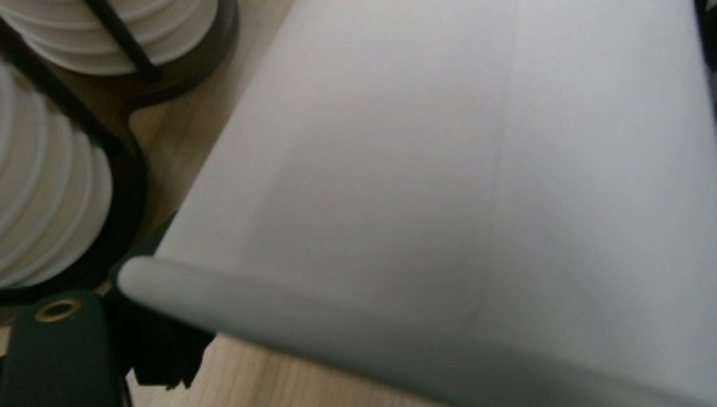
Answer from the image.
Work out how far pixel (253, 44) is from the camera's viewpoint. (Unit: centimetres) 19.6
Can you measure pixel (210, 144) to pixel (337, 383)? (Unit: centimetres) 12.3
Is pixel (16, 191) further back in the scene than pixel (337, 383)? No
Checking: how far is pixel (253, 44) from pixel (23, 67)? (Unit: centimetres) 10.8
Depth to pixel (199, 72), please. (Unit: centimetres) 17.8
Distance, pixel (16, 191) to pixel (9, 154)? (Unit: centimetres) 1.2
